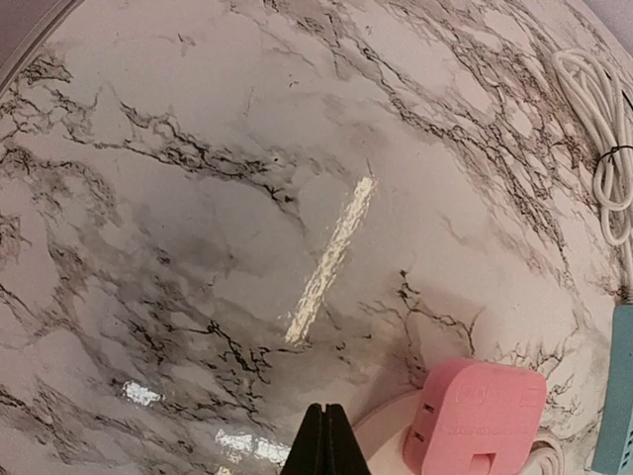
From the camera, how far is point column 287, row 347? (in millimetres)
143 mm
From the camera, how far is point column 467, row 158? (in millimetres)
179 mm
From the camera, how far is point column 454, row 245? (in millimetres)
169 mm
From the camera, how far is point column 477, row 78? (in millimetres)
191 mm
